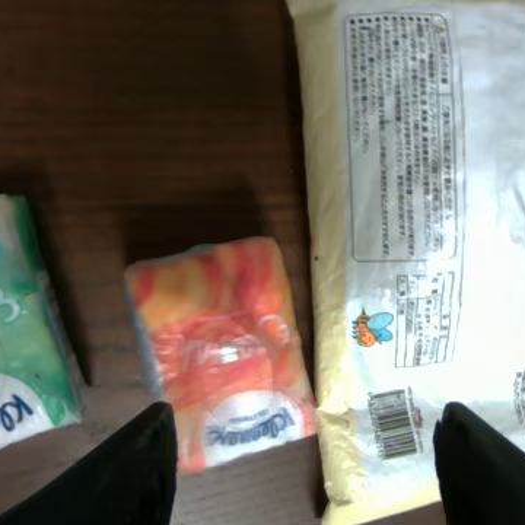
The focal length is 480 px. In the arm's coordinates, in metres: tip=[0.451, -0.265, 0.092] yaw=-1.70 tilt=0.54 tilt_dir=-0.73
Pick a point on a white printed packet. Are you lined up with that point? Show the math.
White printed packet: pixel (446, 80)
Going straight down, the gripper lands at: (236, 363)
Gap right in the image ≈ 0.063 m
Gap up in the image ≈ 0.092 m
Image right, in the arm's axes = (cos(yaw), sin(yaw)) = (cos(-1.70), sin(-1.70)) = (-0.129, -0.992)
Image up, in the arm's axes = (-sin(yaw), cos(yaw)) = (0.992, -0.129)
Move = gap right × image right + gap up × image up = 0.063 × (-0.129, -0.992) + 0.092 × (0.992, -0.129) = (0.083, -0.074) m
Goal = tip + move = (0.451, -0.265) + (0.083, -0.074) = (0.534, -0.339) m
Length of the move = √(0.083² + (-0.074)²) = 0.111 m
Lined up (within 0.02 m)? 0.111 ≥ 0.02, so no
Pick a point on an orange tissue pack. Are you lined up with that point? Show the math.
Orange tissue pack: pixel (209, 293)
Going straight down, the gripper lands at: (236, 363)
Gap right in the image ≈ -0.009 m
Gap up in the image ≈ 0.023 m
Image right, in the arm's axes = (cos(yaw), sin(yaw)) = (cos(-1.70), sin(-1.70)) = (-0.129, -0.992)
Image up, in the arm's axes = (-sin(yaw), cos(yaw)) = (0.992, -0.129)
Move = gap right × image right + gap up × image up = -0.009 × (-0.129, -0.992) + 0.023 × (0.992, -0.129) = (0.024, 0.006) m
Goal = tip + move = (0.451, -0.265) + (0.024, 0.006) = (0.475, -0.259) m
Length of the move = √(0.024² + 0.006²) = 0.025 m
Lined up (within 0.02 m)? 0.025 ≥ 0.02, so no
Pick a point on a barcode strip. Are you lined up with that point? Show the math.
Barcode strip: pixel (388, 406)
Going straight down, the gripper lands at: (236, 363)
Gap right in the image ≈ 0.061 m
Gap up in the image ≈ -0.022 m
Image right, in the arm's axes = (cos(yaw), sin(yaw)) = (cos(-1.70), sin(-1.70)) = (-0.129, -0.992)
Image up, in the arm's axes = (-sin(yaw), cos(yaw)) = (0.992, -0.129)
Move = gap right × image right + gap up × image up = 0.061 × (-0.129, -0.992) + (-0.022) × (0.992, -0.129) = (-0.030, -0.058) m
Goal = tip + move = (0.451, -0.265) + (-0.030, -0.058) = (0.421, -0.323) m
Length of the move = √((-0.030)² + (-0.058)²) = 0.065 m
Lined up (within 0.02 m)? 0.065 ≥ 0.02, so no
